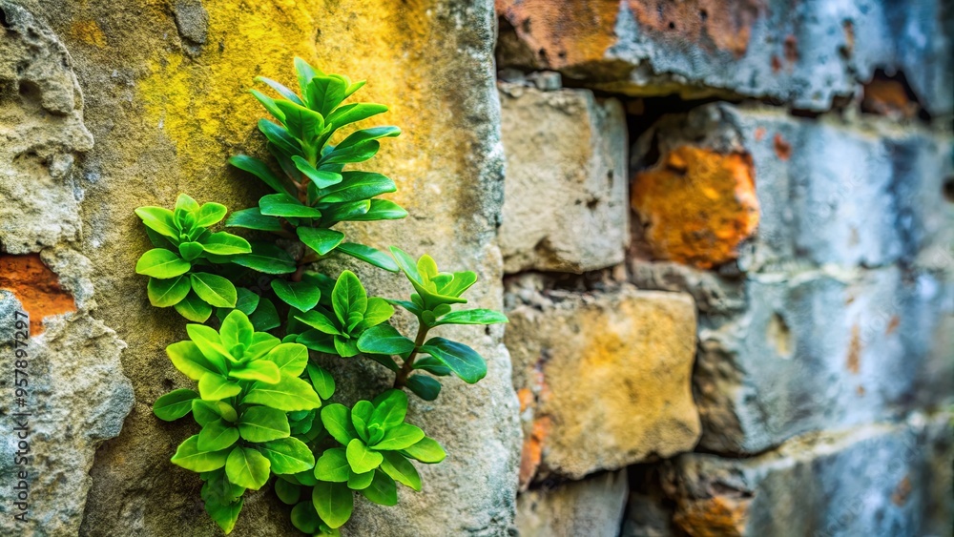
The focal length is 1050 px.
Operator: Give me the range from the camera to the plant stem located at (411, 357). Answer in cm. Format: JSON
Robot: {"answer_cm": 49.3}
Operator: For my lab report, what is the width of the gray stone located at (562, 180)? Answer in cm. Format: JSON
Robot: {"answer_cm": 7.0}
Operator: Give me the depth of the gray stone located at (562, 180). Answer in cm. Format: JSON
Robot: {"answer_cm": 61.2}
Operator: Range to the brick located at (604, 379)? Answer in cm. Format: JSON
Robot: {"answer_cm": 62.0}
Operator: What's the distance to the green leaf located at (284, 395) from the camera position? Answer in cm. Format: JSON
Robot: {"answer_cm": 43.4}
